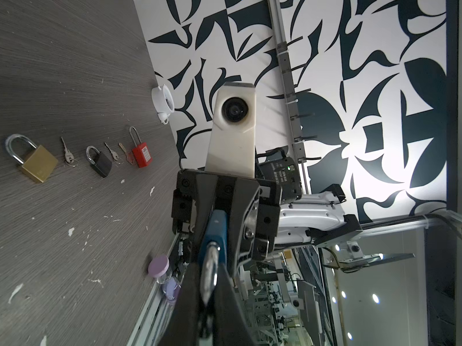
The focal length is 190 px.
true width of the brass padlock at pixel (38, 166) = 3.2 cm
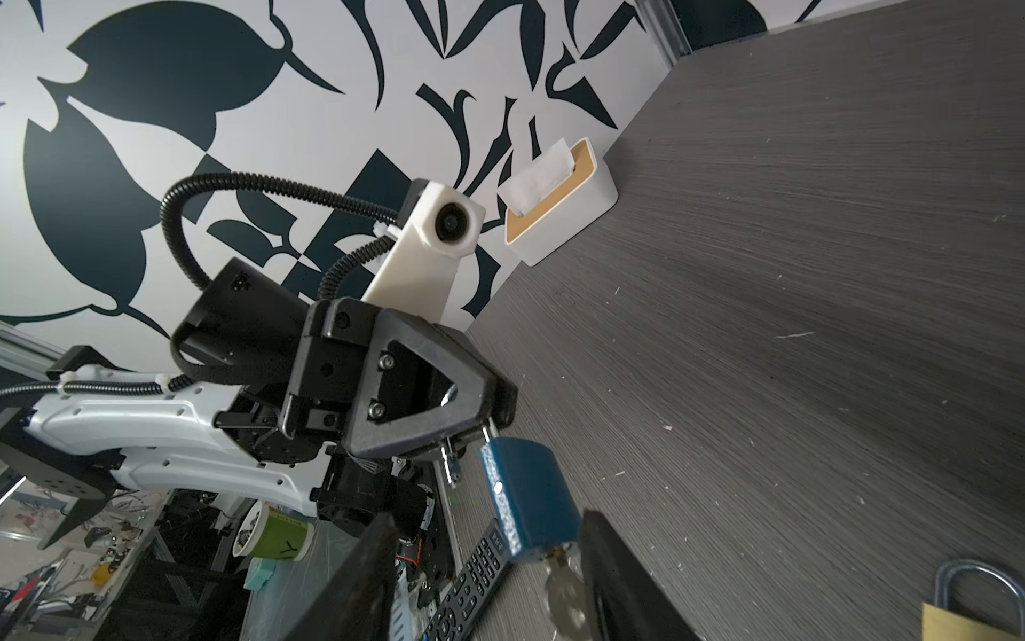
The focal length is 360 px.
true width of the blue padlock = 2.5 cm
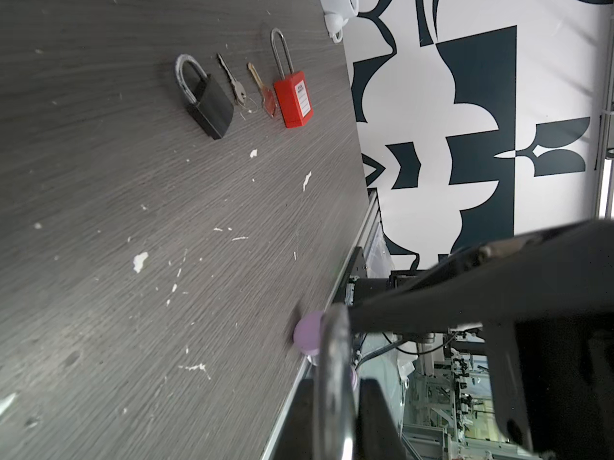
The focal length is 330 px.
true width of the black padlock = 2.8 cm
